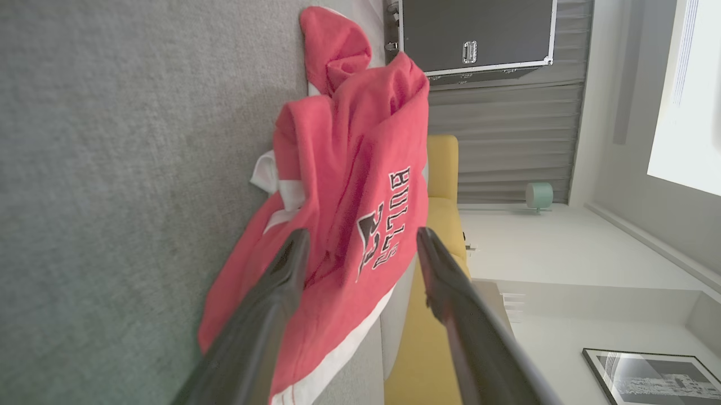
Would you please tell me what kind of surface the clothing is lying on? It is lying on a grey surface that looks covered in fabric.
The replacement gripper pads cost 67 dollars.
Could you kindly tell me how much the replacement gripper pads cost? The replacement gripper pads cost 67 dollars.
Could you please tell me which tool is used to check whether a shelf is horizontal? A spirit level.
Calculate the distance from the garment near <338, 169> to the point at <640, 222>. 356.3 centimetres
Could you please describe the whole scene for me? A red garment with white parts and dark lettering lies crumpled on a grey surface, with two dark gripper fingers reaching in from the bottom edge. Behind it are something yellow that looks like a seat, a black case with metal edges, and grey curtains. A framed picture is on the pale wall to the right.
